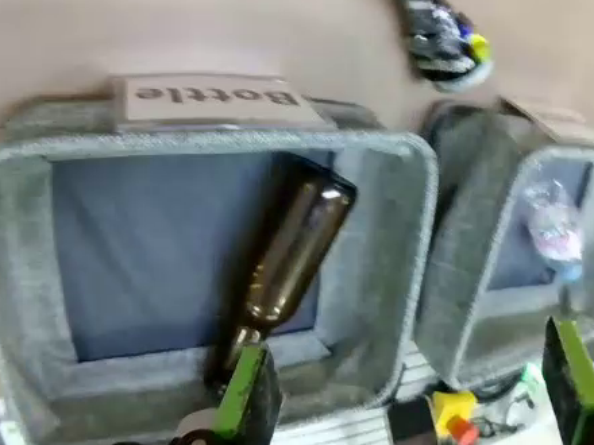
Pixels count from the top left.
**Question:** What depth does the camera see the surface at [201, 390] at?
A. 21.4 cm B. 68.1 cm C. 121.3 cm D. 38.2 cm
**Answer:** D

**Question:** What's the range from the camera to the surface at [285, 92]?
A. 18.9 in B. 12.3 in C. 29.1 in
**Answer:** B

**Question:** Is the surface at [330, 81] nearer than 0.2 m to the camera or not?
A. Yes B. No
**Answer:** B

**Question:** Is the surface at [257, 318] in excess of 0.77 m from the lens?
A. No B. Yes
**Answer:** A

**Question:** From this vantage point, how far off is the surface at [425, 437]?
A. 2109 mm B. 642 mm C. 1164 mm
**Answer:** B

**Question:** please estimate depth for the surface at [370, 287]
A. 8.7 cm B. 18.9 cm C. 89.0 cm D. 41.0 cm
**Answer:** D

